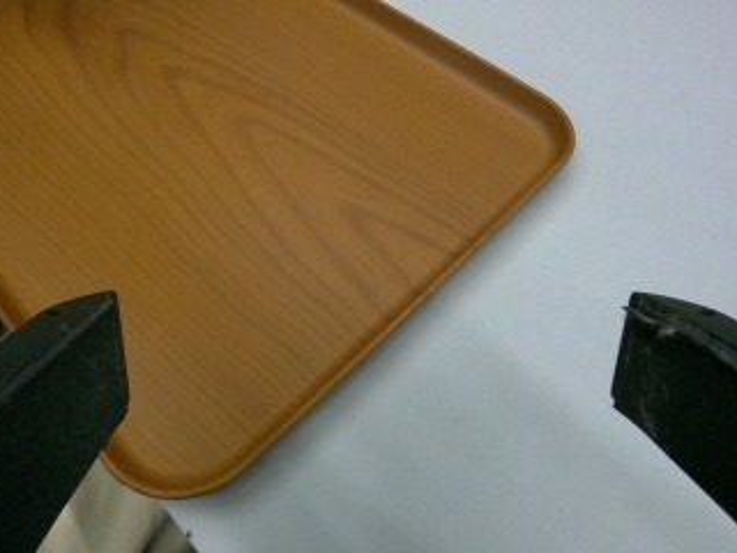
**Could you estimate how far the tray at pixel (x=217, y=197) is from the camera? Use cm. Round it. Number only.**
23

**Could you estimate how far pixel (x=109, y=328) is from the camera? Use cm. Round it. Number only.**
8

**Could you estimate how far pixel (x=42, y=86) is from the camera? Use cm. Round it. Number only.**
26

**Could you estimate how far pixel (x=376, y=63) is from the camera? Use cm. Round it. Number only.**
29

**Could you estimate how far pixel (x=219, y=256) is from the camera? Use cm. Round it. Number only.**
22

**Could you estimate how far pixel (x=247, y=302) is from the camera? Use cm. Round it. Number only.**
21

